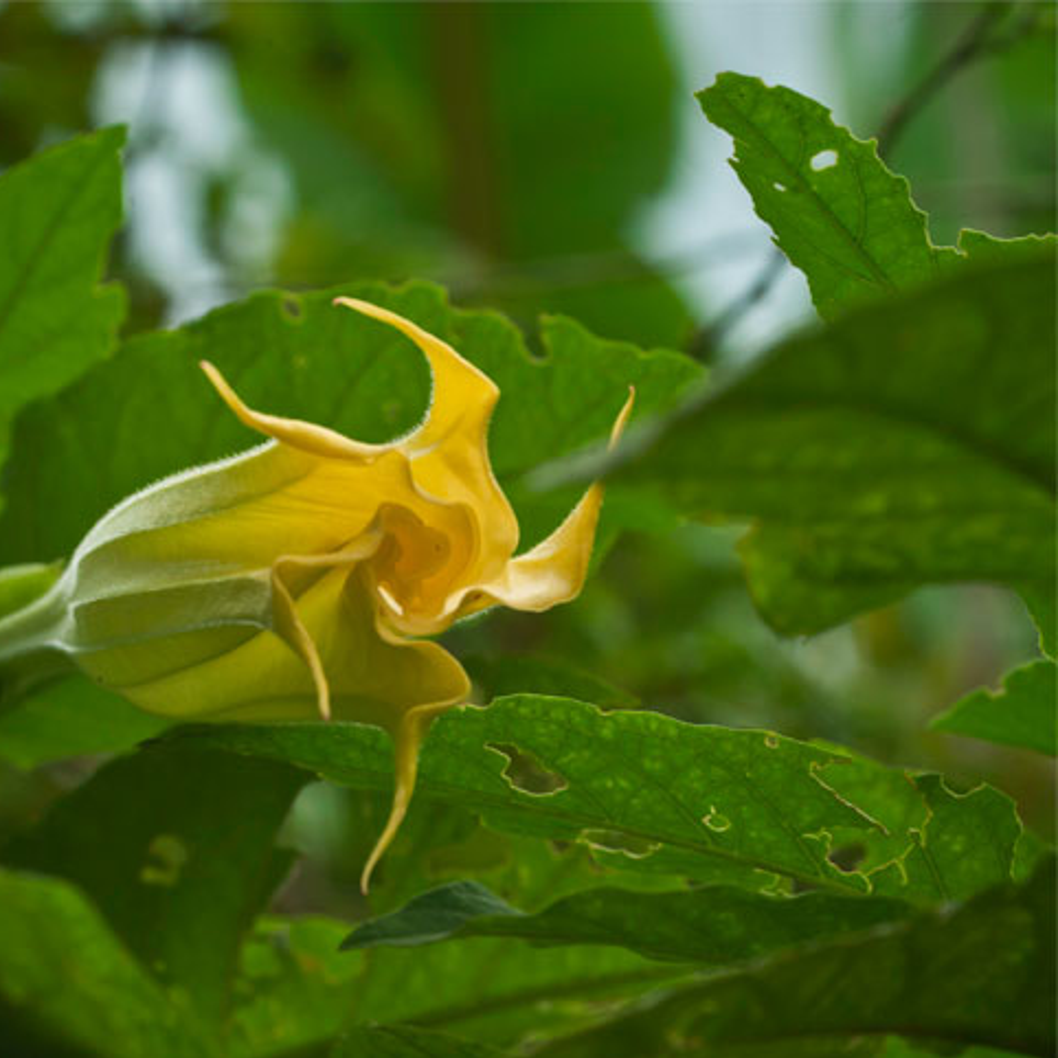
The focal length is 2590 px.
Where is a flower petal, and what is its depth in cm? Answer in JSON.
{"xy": [455, 440], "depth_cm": 50.3}
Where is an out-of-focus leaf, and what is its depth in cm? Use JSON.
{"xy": [306, 383], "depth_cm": 60.6}
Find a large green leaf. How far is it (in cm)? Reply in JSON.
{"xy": [659, 789], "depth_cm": 50.6}
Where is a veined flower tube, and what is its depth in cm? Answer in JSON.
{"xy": [264, 582], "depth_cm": 50.1}
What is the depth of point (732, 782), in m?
0.51
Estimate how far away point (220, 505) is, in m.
0.51
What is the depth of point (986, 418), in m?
0.41
